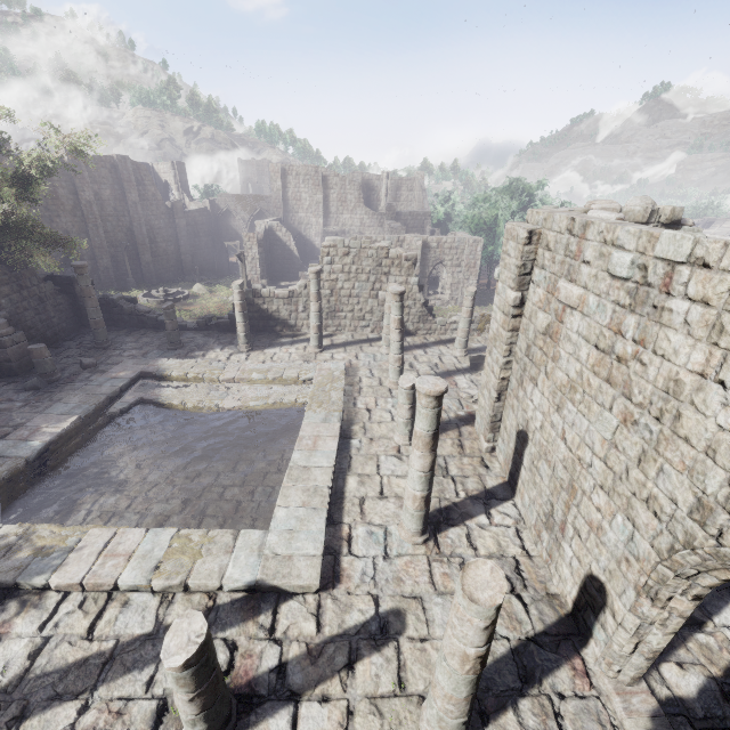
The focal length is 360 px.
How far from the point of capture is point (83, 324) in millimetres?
19484

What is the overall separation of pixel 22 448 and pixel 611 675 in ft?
47.4

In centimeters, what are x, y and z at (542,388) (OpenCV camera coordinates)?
(401, 53, 825)

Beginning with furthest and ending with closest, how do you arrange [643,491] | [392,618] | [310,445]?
[310,445]
[392,618]
[643,491]

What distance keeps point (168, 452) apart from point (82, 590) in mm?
4571

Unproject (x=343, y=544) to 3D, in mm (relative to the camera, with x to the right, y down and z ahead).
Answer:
(-472, 4022, 8172)

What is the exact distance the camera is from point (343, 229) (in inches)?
1885

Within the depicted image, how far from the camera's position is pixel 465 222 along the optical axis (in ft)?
125

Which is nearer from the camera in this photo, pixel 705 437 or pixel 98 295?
pixel 705 437

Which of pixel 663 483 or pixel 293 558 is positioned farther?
pixel 293 558

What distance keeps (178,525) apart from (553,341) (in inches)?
380

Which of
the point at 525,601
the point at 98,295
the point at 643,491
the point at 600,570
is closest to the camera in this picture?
the point at 643,491

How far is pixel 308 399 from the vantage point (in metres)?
13.0

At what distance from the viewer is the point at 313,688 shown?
19.0ft

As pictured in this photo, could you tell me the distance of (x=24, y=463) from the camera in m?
9.84

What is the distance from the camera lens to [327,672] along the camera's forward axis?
5996mm

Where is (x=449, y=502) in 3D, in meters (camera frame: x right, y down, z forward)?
(2.20, 3.56, 9.46)

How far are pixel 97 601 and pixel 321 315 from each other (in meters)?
12.5

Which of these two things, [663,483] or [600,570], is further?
[600,570]

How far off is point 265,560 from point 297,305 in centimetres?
1407

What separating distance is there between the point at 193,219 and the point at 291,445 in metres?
41.9

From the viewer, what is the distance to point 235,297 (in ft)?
53.9

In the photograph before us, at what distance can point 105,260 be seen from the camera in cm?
3594
